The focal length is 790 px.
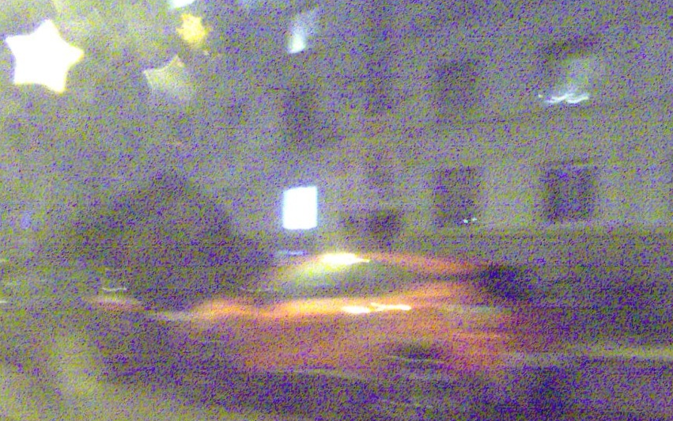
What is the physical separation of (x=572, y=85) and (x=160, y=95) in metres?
17.2

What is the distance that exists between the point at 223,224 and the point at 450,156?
709 cm

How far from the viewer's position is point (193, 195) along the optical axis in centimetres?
2372

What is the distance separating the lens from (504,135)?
21.1 m

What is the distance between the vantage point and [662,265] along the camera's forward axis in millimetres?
17751

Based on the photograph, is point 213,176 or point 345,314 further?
point 213,176

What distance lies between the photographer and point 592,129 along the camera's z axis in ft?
63.1

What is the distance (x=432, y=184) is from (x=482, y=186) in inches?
70.9

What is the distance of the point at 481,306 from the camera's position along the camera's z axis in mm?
6311

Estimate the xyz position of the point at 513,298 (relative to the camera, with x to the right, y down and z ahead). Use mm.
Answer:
(1491, 719, 6513)

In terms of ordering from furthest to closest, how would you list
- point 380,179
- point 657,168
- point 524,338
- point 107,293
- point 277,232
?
point 277,232 > point 380,179 > point 657,168 > point 107,293 > point 524,338

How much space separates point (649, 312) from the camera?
10.9 m

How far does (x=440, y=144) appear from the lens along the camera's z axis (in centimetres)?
2268

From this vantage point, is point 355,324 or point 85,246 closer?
point 355,324

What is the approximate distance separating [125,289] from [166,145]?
23.9 m

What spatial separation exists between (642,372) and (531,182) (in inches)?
415

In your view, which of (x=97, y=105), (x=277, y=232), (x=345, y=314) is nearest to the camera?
(x=345, y=314)

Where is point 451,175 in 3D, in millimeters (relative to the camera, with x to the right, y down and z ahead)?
(3337, -996, 22629)

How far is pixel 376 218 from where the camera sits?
82.1ft

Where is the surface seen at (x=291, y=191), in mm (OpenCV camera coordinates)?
(-1532, -640, 28008)

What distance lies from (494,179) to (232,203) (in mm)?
12091

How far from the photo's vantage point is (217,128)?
3053 centimetres

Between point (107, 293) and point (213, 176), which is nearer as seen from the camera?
point (107, 293)
